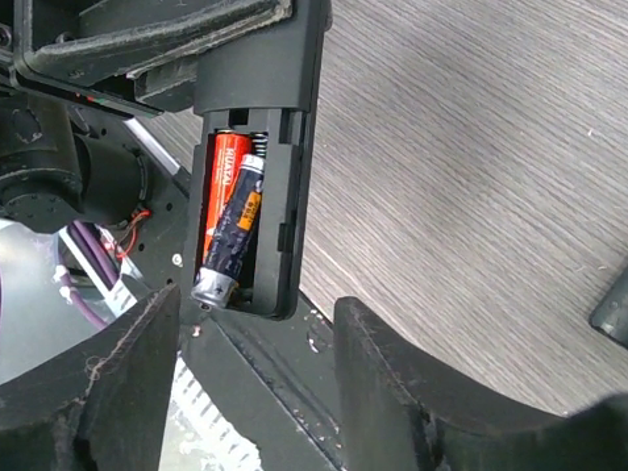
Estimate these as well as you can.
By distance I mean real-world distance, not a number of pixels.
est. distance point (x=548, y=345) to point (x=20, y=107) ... 32.0 cm.
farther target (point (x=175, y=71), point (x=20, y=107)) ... Point (x=20, y=107).
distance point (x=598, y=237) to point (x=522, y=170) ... 5.2 cm.
